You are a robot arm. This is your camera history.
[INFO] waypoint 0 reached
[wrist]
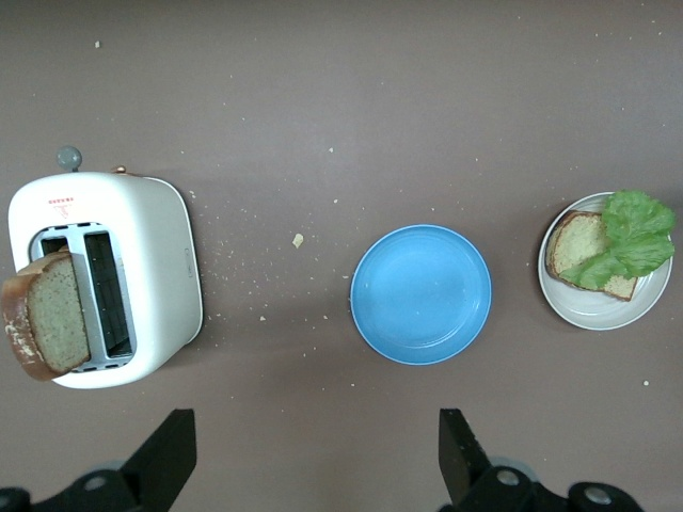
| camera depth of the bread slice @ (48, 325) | 36.4 centimetres. |
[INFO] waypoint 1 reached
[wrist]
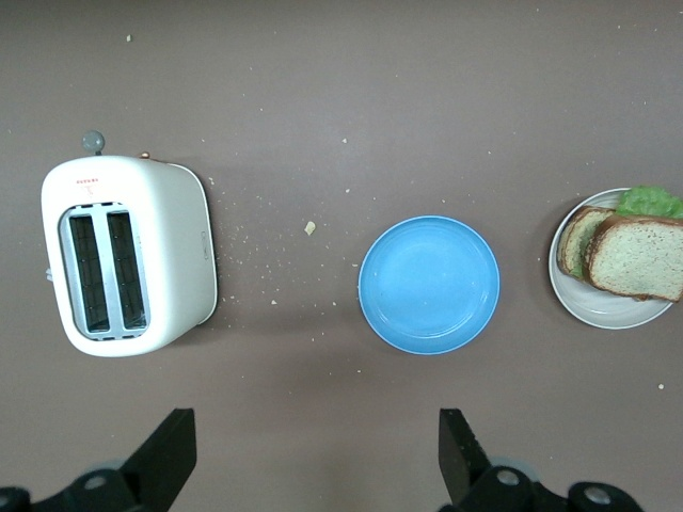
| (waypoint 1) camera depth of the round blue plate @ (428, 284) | 60.3 centimetres. |
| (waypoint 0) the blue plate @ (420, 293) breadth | 20.1 centimetres. |
